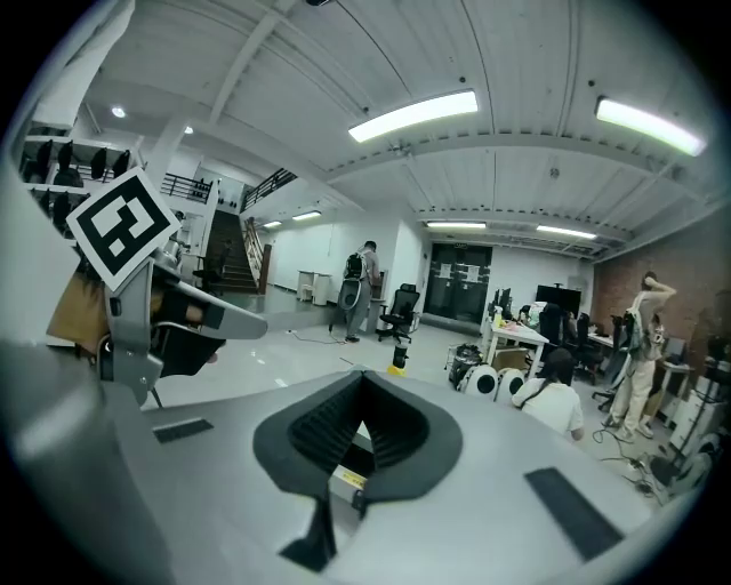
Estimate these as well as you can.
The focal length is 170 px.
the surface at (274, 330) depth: 2576 mm
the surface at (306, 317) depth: 3051 mm
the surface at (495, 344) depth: 1534 mm
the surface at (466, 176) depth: 2127 mm
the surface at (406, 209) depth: 3460 mm
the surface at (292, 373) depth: 1649 mm
